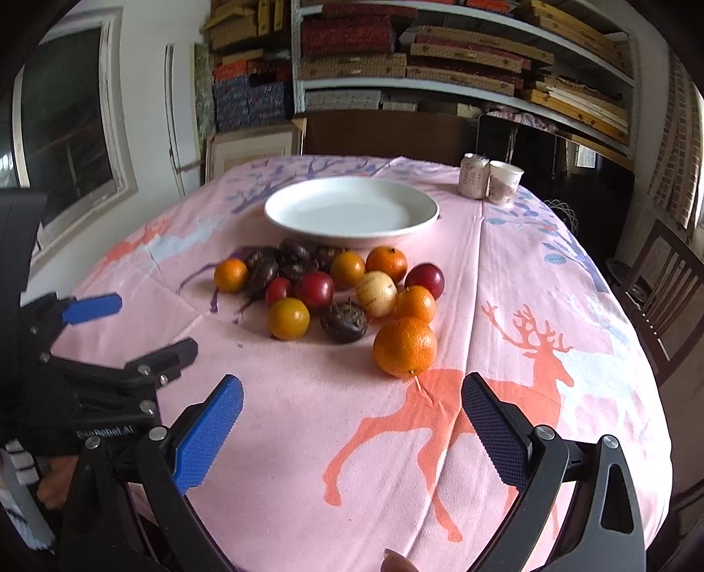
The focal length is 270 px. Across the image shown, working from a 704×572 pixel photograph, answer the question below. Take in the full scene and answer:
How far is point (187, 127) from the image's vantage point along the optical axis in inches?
44.12

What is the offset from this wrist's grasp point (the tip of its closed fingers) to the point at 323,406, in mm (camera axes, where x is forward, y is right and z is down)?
(49, -23, 38)

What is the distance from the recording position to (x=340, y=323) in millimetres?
219

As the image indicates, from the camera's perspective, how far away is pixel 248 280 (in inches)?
10.65

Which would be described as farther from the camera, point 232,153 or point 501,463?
point 232,153

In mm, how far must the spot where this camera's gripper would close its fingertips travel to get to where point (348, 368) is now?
77

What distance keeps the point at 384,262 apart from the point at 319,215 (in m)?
0.187

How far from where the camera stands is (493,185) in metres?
0.460

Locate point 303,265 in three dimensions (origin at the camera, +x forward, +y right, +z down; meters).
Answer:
(0.282, -0.053, -0.037)

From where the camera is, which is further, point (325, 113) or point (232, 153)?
point (232, 153)

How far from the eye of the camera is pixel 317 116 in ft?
3.774

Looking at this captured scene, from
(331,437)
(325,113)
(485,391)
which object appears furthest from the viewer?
(325,113)

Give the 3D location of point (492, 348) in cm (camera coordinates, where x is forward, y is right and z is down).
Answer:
(21.6, 12.3, 4.3)

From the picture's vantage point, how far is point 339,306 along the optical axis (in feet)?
0.751

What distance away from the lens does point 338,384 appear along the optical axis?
0.634ft

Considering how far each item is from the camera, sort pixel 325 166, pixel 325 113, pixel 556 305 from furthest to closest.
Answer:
pixel 325 113
pixel 325 166
pixel 556 305

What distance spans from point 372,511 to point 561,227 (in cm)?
54.0

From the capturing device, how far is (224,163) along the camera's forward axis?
1299 millimetres

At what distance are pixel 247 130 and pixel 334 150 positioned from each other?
1.768 ft

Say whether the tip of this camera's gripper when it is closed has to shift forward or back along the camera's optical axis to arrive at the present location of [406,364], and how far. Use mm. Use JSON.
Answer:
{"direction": "forward", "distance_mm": 48}

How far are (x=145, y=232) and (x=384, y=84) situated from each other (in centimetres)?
120.8

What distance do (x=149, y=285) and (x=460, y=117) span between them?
4.444 feet

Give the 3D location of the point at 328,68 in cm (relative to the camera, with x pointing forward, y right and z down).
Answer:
(96.1, -12.2, -112.9)

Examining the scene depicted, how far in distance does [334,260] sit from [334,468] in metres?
0.194

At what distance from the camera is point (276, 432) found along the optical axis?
0.160 m

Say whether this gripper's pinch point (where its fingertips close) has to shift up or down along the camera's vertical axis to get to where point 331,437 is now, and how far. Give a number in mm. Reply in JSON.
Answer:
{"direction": "down", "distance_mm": 52}

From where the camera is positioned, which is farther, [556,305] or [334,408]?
[556,305]
